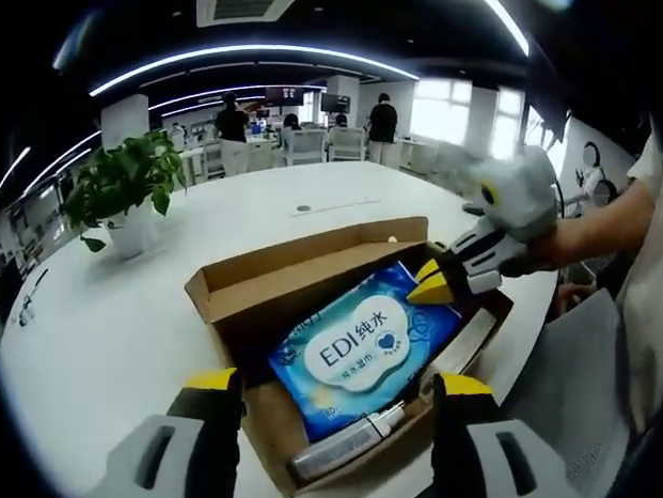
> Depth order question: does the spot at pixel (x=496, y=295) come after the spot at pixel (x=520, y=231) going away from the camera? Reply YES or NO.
YES.
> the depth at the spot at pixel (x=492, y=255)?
Roughly 0.170 m.
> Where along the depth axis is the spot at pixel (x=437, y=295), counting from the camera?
Roughly 0.196 m.
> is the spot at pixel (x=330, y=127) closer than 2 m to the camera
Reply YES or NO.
NO.
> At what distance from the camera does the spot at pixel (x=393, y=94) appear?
Roughly 4.612 m.
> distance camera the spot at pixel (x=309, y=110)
Roughly 5.507 m.
